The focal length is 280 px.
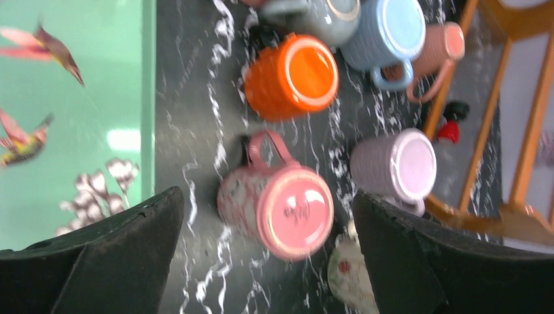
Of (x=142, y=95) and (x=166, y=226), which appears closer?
(x=166, y=226)

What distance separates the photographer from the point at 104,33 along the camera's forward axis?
0.925ft

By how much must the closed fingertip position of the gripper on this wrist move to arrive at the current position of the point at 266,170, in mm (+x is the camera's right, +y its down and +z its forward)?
(-3, -7, 130)

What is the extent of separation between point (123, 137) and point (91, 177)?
50 mm

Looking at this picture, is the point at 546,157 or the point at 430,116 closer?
the point at 546,157

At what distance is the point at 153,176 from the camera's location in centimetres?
30.1

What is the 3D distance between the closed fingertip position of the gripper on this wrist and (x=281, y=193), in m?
0.103

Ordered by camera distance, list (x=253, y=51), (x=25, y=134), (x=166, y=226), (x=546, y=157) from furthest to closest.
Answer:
(x=546, y=157)
(x=253, y=51)
(x=25, y=134)
(x=166, y=226)

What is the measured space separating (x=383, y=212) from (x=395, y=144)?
29.7cm

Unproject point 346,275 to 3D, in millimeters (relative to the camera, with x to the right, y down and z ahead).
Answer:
(102, 158, 385)

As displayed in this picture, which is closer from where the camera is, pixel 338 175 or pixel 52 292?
pixel 52 292

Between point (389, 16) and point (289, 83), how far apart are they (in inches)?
7.56

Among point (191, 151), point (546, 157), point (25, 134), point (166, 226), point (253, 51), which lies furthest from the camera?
point (546, 157)

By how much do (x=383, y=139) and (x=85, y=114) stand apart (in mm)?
366

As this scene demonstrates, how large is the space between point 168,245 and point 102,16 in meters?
0.270

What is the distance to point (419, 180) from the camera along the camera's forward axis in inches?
15.57

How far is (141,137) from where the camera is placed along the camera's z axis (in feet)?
0.978

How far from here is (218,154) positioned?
0.344 meters

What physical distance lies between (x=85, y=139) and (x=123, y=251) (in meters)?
0.235

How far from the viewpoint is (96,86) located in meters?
0.279

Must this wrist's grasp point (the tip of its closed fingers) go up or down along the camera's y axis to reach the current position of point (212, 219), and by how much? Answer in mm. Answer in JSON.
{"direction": "down", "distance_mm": 54}

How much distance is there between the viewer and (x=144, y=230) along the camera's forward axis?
0.103 metres

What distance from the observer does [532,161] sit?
0.401 m

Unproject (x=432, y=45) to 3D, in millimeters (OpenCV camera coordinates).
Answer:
(238, -169, 413)

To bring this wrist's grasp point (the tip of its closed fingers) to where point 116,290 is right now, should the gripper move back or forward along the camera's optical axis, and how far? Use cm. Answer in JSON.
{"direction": "back", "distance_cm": 6.5}

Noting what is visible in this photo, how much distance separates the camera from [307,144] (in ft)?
1.336

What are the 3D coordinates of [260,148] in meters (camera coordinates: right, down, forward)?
(-0.014, -0.015, 0.372)
